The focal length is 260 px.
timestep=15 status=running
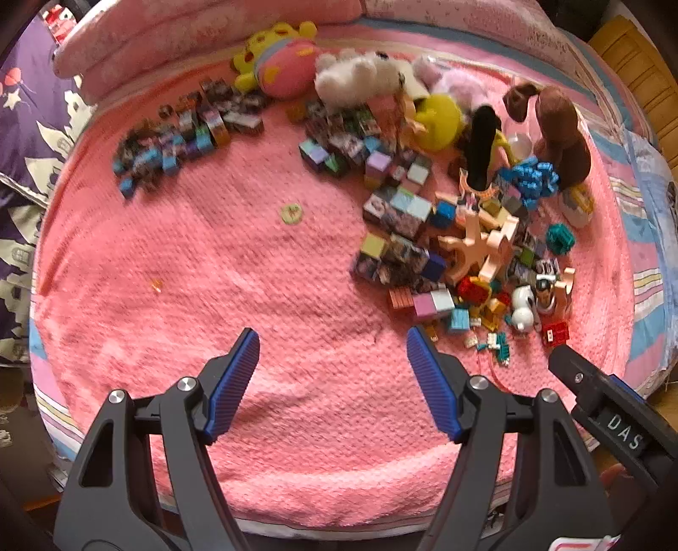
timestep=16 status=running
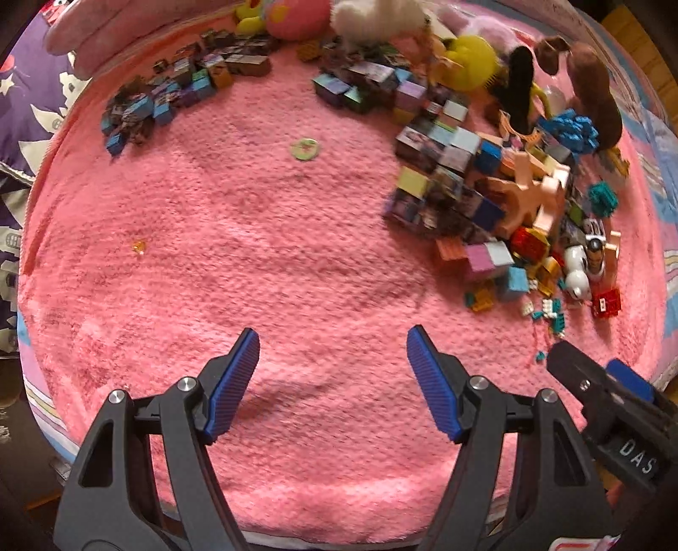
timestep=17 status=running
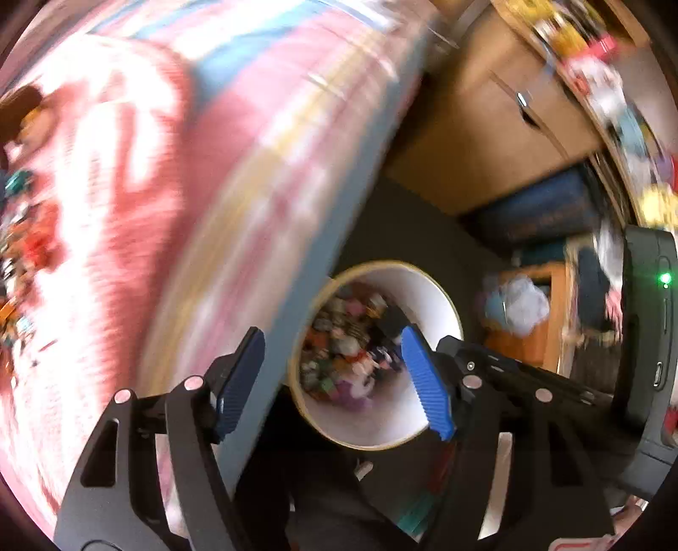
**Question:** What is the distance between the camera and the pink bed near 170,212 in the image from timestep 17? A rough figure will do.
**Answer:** about 6in

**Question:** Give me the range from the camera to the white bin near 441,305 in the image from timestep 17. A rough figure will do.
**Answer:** about 14in

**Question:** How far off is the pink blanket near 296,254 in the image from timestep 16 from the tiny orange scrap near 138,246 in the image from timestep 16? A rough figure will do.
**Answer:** about 7in

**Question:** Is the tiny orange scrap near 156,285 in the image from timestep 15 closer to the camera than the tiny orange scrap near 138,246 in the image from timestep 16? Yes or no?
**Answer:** no

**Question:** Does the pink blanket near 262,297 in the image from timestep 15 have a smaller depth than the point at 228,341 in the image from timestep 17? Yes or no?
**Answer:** no

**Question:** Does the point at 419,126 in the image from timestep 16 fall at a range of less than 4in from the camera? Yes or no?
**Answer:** no

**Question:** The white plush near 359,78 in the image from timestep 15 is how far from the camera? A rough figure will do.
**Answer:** about 10in

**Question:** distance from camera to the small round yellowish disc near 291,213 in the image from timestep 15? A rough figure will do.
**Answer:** about 11in

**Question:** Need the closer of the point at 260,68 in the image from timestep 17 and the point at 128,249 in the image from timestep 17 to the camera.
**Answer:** the point at 128,249 in the image from timestep 17

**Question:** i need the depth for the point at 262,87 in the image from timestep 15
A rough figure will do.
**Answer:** about 12in

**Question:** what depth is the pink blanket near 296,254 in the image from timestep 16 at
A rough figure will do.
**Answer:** about 8in

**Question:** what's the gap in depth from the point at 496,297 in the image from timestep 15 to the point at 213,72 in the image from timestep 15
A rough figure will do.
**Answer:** about 4in

